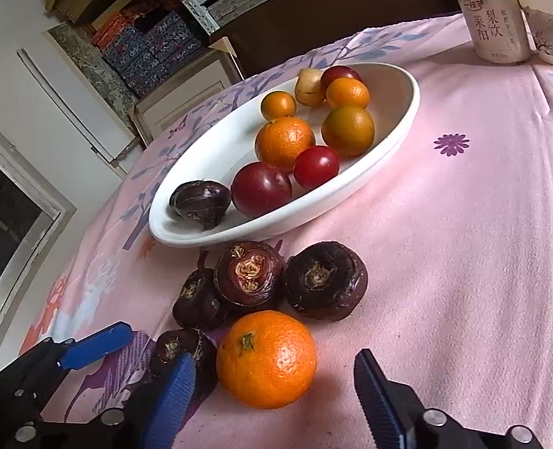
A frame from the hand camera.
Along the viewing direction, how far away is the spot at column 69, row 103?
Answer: About 1194mm
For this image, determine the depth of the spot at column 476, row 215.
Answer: About 142mm
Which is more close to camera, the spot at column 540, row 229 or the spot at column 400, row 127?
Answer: The spot at column 540, row 229
